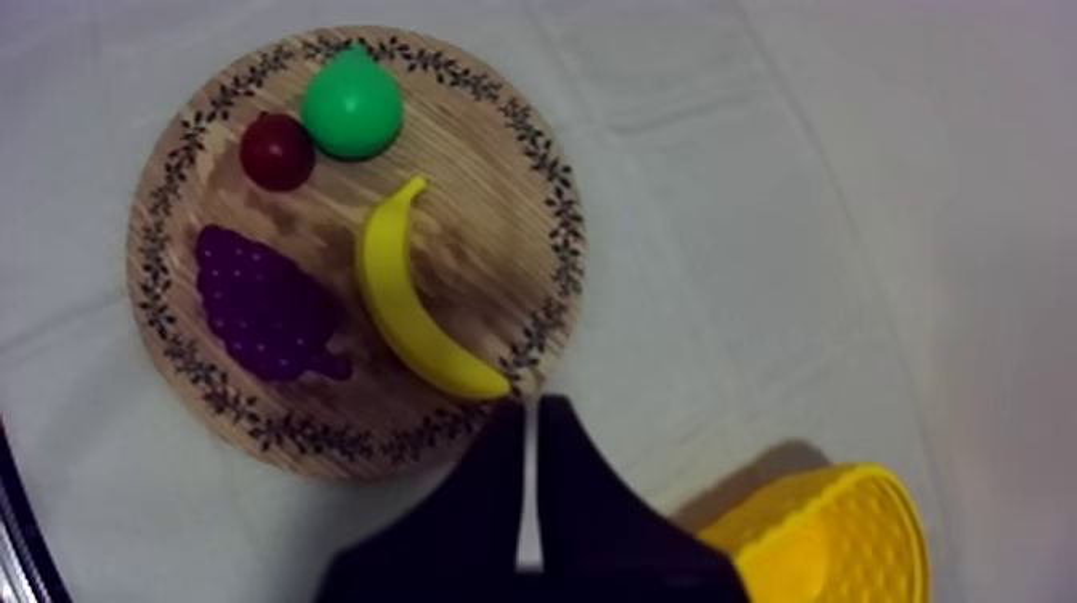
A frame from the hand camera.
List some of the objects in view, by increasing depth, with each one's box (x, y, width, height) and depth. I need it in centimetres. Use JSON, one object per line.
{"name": "purple toy grapes", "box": [196, 226, 155, 156], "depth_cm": 31.2}
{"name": "red toy cherry", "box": [240, 114, 76, 77], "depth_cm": 33.7}
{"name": "green toy pear", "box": [301, 48, 101, 112], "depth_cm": 34.1}
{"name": "yellow toy banana", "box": [354, 176, 156, 223], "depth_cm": 35.4}
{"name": "round wooden board", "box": [127, 26, 458, 454], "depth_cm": 40.9}
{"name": "yellow plastic basket", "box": [699, 463, 231, 140], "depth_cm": 43.9}

